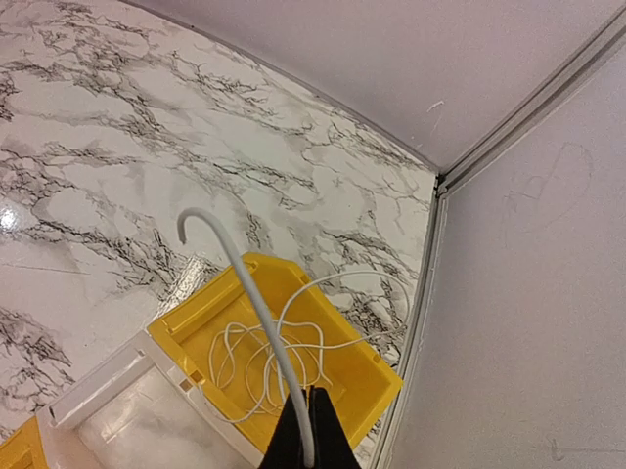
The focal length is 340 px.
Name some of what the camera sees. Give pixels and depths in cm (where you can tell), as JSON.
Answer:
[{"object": "yellow bin", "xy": [367, 376], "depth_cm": 26.4}, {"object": "white cable", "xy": [256, 293]}]

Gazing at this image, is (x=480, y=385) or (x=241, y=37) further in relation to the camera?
(x=241, y=37)

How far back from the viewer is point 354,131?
502mm

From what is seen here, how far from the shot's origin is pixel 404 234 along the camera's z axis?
44.3 centimetres

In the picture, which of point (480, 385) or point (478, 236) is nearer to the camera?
point (480, 385)

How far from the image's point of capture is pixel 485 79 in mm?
416

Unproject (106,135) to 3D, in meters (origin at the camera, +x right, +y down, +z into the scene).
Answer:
(-0.233, -0.113, 0.338)

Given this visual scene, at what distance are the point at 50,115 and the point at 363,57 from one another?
0.450 meters

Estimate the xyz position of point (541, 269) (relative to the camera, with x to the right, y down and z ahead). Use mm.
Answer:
(247, 40, 292)

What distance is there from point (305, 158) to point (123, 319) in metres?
0.293

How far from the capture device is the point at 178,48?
1.472 feet

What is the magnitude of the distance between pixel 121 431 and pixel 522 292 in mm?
406

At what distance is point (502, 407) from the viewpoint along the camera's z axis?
245 millimetres

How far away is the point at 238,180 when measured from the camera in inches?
14.96

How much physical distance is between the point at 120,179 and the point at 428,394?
423mm

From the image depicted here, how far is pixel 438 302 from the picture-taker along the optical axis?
431mm

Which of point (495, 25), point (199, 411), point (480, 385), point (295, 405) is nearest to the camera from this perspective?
point (295, 405)

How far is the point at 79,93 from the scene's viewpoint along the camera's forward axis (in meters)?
0.348
